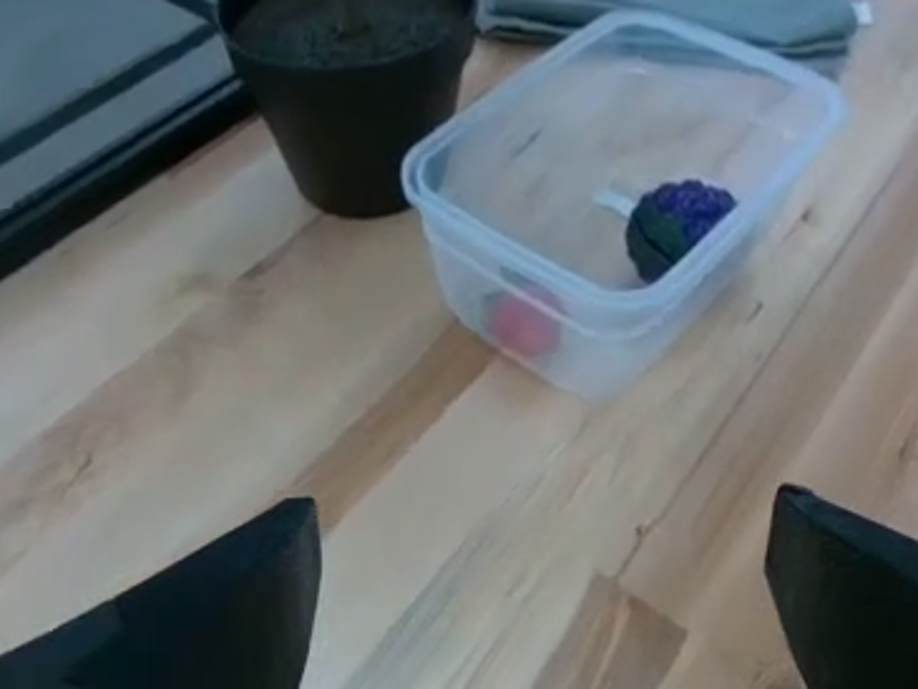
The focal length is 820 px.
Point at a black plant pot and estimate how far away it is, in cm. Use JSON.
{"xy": [358, 91], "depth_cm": 34.7}
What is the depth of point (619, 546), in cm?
31.3
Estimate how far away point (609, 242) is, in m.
0.413
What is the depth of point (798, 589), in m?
0.096
